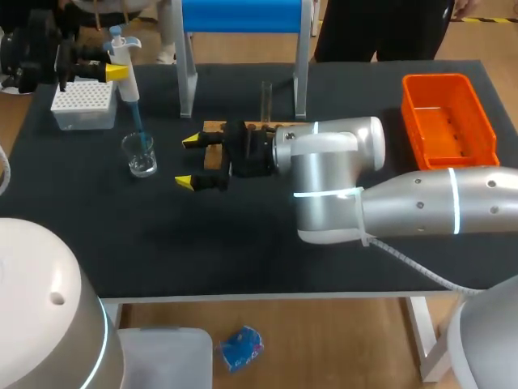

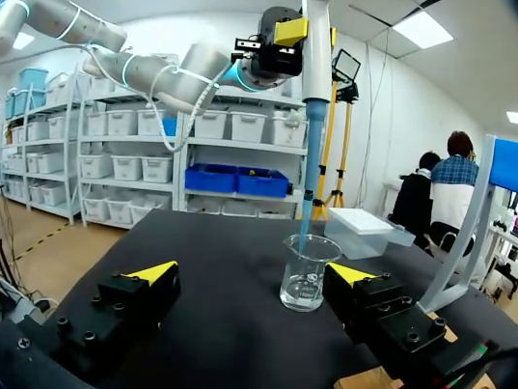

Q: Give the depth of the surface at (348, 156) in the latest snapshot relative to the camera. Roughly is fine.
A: The estimated depth of the surface at (348, 156) in the latest snapshot from the camera is 2.2 meters.
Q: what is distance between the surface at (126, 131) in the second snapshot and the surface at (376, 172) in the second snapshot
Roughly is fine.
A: Straight-line distance, the surface at (126, 131) in the second snapshot to the surface at (376, 172) in the second snapshot: 2.9 meters.
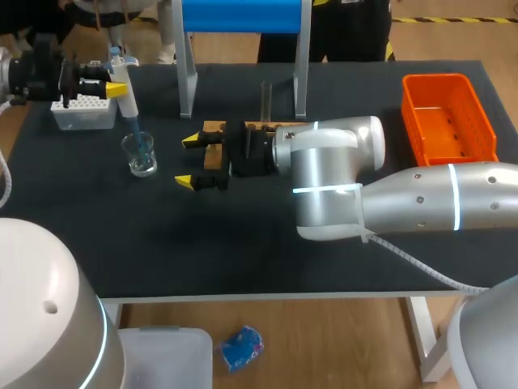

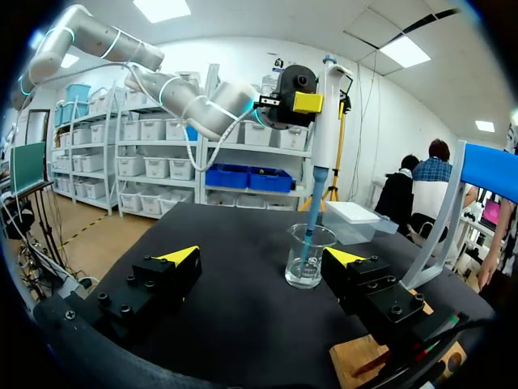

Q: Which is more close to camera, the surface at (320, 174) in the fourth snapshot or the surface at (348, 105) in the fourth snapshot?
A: Between the surface at (320, 174) in the fourth snapshot and the surface at (348, 105) in the fourth snapshot, the one that comes first in depth is the surface at (320, 174) in the fourth snapshot.
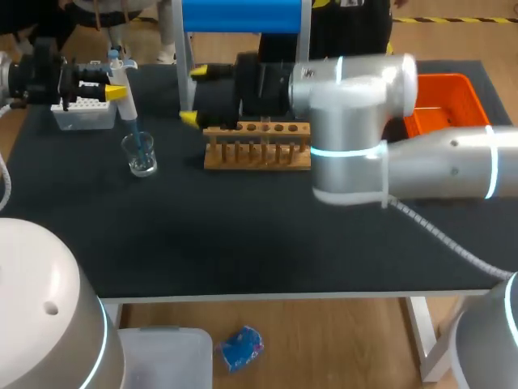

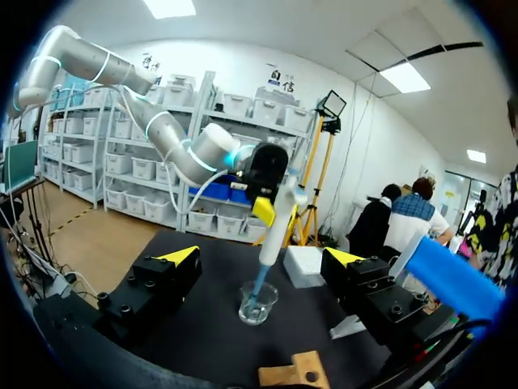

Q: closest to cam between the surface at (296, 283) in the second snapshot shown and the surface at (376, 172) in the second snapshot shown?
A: Between the surface at (296, 283) in the second snapshot shown and the surface at (376, 172) in the second snapshot shown, the one that comes first in depth is the surface at (296, 283) in the second snapshot shown.
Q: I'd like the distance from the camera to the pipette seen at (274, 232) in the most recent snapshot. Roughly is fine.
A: Measured from the camera, the pipette seen at (274, 232) in the most recent snapshot is 0.2 meters away.
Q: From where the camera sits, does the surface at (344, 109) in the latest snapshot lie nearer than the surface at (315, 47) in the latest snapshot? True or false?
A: False
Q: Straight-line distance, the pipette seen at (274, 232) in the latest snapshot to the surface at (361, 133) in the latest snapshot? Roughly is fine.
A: The Euclidean distance from the pipette seen at (274, 232) in the latest snapshot to the surface at (361, 133) in the latest snapshot measures 2.8 meters.
